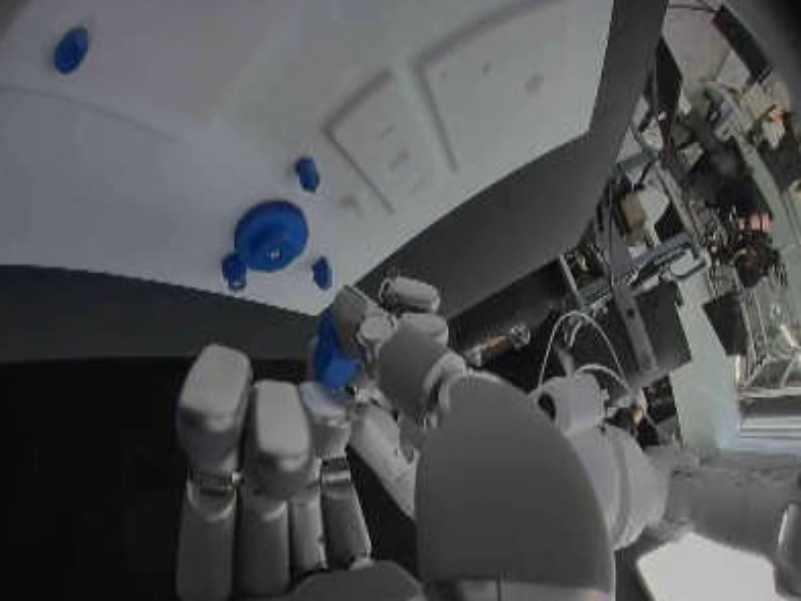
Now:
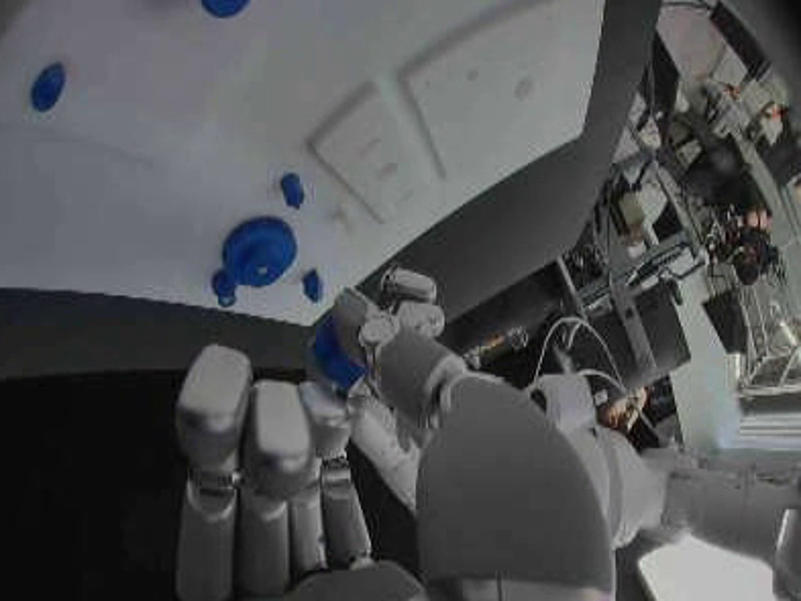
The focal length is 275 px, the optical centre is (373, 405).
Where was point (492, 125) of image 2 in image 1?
[502, 118]
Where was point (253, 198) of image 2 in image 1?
[269, 181]
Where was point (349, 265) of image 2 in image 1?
[358, 254]
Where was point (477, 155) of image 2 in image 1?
[487, 148]
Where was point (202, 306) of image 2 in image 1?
[211, 290]
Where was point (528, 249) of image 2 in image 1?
[533, 245]
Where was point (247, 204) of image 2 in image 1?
[262, 187]
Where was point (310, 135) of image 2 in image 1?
[328, 119]
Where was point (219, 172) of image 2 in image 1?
[235, 152]
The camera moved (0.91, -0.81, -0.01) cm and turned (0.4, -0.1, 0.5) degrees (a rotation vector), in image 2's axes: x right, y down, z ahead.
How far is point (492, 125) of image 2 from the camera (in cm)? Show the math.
Match in image 1: (502, 118)
Lens distortion: too large to triangulate
Depth ~ 16.5 cm
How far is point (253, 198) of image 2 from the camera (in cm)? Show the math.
Match in image 1: (269, 181)
Lens distortion: too large to triangulate
Depth ~ 15.9 cm
